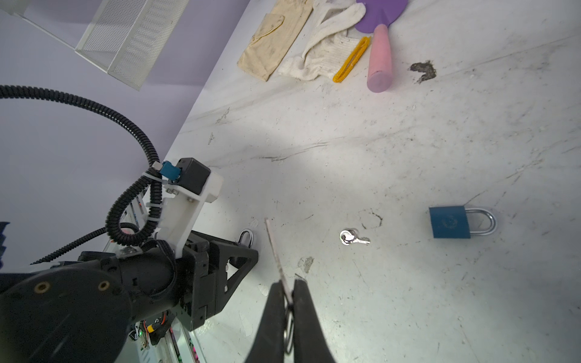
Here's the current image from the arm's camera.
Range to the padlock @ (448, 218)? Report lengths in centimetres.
Approximately 16.9 centimetres
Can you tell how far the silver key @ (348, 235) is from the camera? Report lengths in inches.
Approximately 8.7 inches
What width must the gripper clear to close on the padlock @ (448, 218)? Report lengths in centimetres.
Approximately 2.4 centimetres
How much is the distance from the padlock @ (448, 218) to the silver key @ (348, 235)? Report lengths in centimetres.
Approximately 9.0 centimetres
